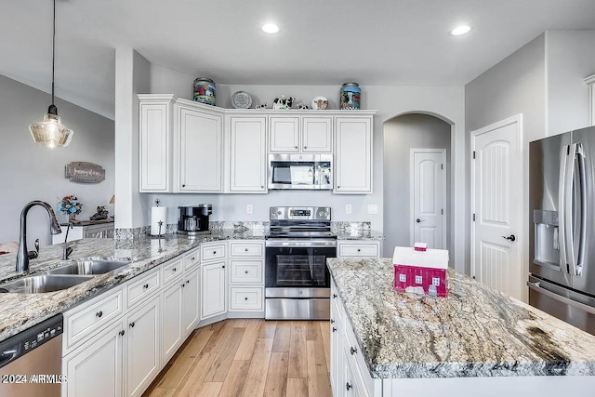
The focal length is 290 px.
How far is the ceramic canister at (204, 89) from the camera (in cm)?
328.1
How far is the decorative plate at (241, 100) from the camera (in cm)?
353.3
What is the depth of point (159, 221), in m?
2.949
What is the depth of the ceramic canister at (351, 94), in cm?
344.7
